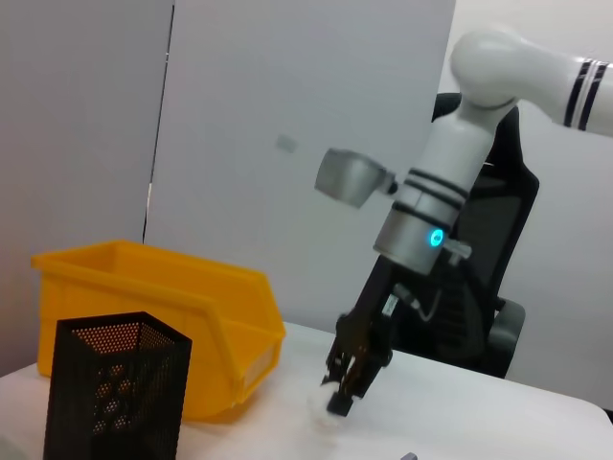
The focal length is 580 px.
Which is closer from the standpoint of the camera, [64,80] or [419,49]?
[64,80]

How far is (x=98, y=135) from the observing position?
0.719 meters

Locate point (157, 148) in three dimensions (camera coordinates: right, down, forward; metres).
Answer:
(-0.214, -0.127, 0.881)

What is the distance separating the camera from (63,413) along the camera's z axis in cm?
41.0

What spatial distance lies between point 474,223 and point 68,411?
4.941 feet

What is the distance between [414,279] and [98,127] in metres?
0.432

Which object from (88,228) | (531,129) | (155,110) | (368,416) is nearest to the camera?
(368,416)

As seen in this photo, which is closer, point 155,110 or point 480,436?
point 480,436

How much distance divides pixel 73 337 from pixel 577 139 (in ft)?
6.804

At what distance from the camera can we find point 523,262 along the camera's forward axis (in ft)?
7.178

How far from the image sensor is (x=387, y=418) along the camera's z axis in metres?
0.605

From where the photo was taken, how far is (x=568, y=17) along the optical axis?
79.29 inches

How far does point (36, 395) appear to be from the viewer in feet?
1.740

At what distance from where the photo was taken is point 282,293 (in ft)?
2.916

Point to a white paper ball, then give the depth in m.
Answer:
[321,407], 0.550 m

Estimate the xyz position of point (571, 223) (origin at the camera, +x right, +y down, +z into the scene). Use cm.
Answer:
(98.9, -3.1, 214.5)

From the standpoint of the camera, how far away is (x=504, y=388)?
747 millimetres

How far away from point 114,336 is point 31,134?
0.871ft
